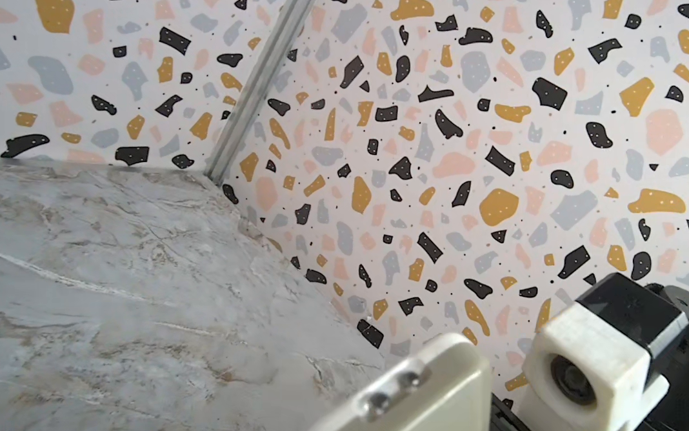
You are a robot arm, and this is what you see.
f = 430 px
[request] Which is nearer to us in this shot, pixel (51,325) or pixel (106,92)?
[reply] pixel (51,325)
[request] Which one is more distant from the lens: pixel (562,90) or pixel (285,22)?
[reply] pixel (285,22)
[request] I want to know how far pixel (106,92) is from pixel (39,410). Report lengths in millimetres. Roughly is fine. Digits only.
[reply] 449
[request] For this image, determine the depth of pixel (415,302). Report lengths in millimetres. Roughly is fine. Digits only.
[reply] 768
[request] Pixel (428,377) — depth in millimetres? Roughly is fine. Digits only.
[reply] 92
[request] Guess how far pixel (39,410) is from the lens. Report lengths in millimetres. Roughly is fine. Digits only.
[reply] 398
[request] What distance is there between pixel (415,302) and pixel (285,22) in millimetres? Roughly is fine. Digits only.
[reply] 526
